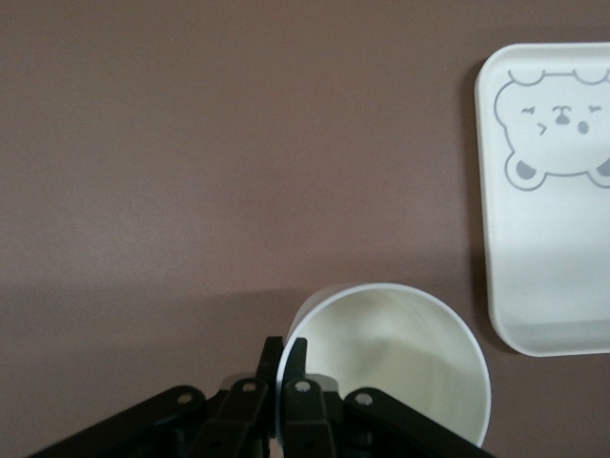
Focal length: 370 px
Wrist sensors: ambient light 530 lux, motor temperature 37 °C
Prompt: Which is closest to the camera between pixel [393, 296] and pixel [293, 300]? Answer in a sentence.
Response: Measured from the camera, the closer of pixel [393, 296] and pixel [293, 300] is pixel [393, 296].

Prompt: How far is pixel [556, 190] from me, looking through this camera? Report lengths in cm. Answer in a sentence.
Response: The range from the camera to pixel [556, 190] is 27.0 centimetres.

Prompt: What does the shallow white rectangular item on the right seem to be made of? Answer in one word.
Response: Plastic

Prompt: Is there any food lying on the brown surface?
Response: No, there's no food there.

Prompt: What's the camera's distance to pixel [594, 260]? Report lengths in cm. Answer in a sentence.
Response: The depth of pixel [594, 260] is 26.8 centimetres.

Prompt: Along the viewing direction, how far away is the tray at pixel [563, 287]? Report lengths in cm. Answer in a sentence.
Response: The tray at pixel [563, 287] sits 26.6 centimetres from the camera.

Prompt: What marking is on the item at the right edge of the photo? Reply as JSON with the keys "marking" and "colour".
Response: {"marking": "cartoon bear", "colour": "grey"}

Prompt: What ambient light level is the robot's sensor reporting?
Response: The sensor reports an ambient light level of 530 lux.

